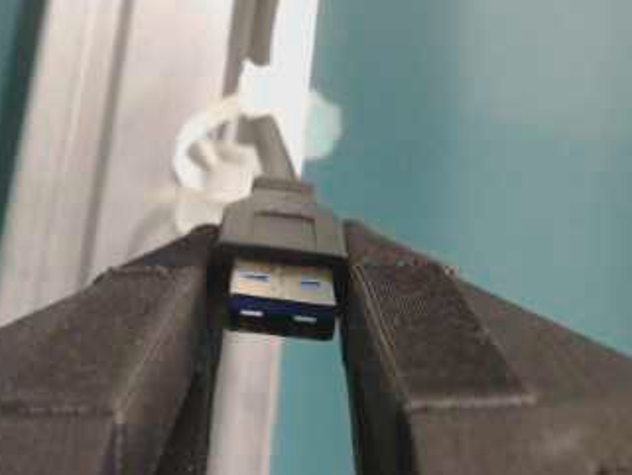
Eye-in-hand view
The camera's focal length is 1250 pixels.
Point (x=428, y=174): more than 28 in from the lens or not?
No.
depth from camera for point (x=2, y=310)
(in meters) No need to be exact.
0.25 m.
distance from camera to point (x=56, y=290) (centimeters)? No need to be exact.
25 cm.
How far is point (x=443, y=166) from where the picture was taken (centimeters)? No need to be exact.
30 cm.
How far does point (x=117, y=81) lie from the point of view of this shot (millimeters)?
271 mm.
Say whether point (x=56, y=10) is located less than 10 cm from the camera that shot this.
No.
